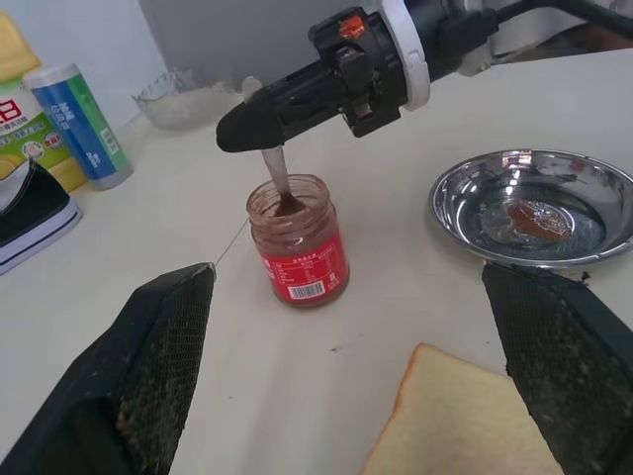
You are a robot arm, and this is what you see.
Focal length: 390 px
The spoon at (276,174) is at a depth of 24.1 cm.
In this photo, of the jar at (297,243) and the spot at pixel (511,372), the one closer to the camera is the spot at pixel (511,372).
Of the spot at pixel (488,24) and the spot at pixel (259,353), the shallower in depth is the spot at pixel (488,24).
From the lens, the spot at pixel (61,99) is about 43.7 cm away.
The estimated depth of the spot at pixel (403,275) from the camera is 27.9 cm.
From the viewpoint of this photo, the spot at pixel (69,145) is 47.6 cm away.
